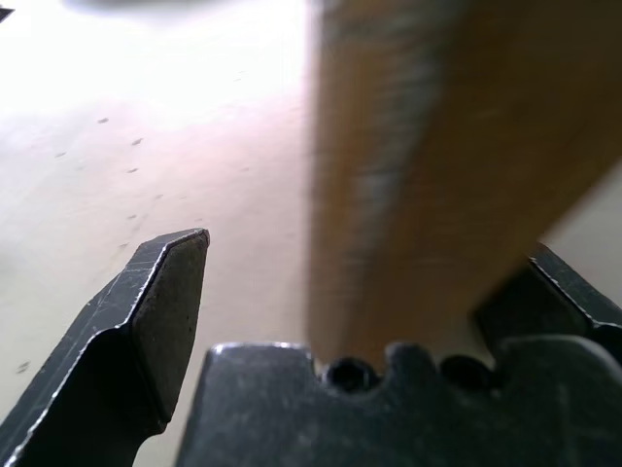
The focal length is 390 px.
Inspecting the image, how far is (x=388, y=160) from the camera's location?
82mm

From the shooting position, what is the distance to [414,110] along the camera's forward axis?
0.076m

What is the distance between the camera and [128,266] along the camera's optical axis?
0.238 ft

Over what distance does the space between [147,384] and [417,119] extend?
6.9 centimetres

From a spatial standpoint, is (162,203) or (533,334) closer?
(533,334)

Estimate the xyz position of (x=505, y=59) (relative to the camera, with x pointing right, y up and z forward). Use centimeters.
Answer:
(3.4, 2.9, 6.4)

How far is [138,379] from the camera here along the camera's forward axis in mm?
63

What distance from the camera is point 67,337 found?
58mm

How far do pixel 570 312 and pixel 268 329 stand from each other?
0.276ft

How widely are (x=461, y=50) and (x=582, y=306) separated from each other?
48 mm

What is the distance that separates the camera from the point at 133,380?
2.44 inches

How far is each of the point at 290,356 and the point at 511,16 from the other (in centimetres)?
6.3

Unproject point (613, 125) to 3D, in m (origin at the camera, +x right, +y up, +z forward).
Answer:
(0.055, 0.019, 0.068)

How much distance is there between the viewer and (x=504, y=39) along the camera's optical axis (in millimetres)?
62

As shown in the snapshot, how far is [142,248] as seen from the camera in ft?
0.259

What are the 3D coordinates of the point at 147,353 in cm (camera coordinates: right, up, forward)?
(-2.6, -2.0, 6.2)

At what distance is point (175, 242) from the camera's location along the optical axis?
0.269 feet

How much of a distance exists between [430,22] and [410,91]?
0.51 inches

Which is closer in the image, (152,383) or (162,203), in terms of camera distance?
(152,383)

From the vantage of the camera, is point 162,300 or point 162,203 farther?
point 162,203
